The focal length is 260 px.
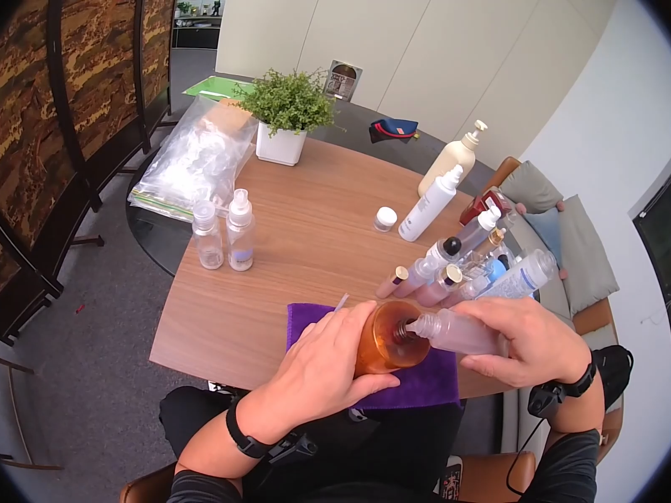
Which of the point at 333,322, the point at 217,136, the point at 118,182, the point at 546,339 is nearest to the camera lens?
the point at 546,339

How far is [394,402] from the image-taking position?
0.320 m

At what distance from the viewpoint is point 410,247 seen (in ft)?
1.647

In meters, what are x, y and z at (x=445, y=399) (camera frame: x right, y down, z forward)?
(0.179, 0.241, 0.341)

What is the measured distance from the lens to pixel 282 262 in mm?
397

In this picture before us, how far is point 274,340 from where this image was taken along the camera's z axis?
323 millimetres

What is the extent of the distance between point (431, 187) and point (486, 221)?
0.418 ft

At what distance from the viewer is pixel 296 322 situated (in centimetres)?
34.1

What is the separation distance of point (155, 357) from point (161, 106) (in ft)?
5.478

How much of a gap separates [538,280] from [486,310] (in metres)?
0.248

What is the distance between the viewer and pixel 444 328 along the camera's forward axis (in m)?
0.203

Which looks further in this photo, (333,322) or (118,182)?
(118,182)

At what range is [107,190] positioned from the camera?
92.1cm

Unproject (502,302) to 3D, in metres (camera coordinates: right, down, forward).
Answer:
(0.158, 0.048, 0.204)

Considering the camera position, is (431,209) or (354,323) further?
(431,209)

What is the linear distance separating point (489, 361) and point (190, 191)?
0.483m

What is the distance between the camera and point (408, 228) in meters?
0.487

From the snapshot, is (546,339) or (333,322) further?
(333,322)

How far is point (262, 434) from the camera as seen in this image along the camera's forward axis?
0.687 feet

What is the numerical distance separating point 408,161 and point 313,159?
1.134 feet

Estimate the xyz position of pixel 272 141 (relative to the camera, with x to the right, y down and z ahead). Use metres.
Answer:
(-0.124, -0.217, 0.464)

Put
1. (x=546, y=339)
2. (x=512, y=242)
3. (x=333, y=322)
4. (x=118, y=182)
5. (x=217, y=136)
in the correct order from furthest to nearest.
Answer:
(x=118, y=182), (x=512, y=242), (x=217, y=136), (x=333, y=322), (x=546, y=339)

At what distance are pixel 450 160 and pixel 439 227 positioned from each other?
0.158 m
